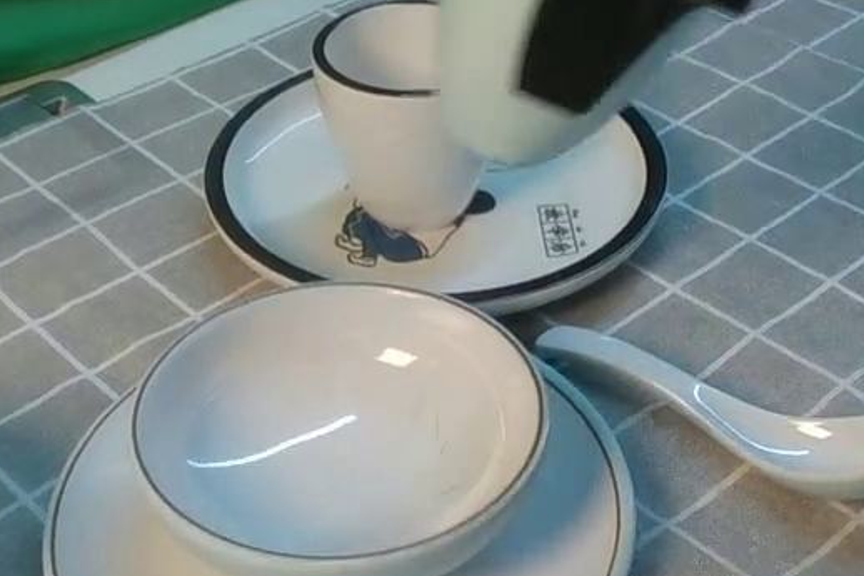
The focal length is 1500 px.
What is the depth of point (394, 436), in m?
0.494
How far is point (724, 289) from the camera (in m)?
0.590
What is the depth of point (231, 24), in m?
0.770
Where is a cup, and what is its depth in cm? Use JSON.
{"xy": [414, 171], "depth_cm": 57.9}
